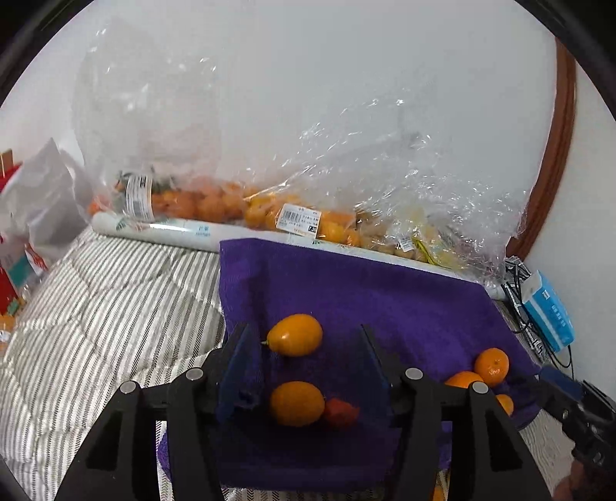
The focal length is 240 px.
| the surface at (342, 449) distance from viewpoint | 122 millimetres |
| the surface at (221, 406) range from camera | 68 millimetres |
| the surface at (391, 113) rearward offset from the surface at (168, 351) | 149 millimetres |
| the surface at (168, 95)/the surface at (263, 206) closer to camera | the surface at (168, 95) |
